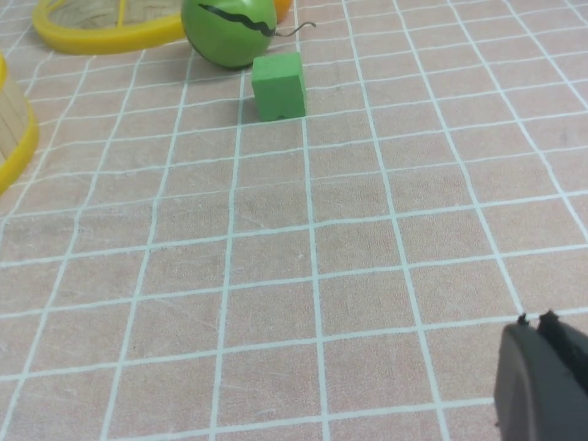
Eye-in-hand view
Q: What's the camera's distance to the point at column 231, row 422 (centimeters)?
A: 24.5
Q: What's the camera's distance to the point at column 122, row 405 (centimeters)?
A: 25.9
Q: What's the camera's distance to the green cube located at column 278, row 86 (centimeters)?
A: 40.1
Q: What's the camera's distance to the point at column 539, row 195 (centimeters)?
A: 32.4
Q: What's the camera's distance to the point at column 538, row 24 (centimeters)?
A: 47.7
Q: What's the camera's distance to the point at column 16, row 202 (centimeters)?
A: 38.5
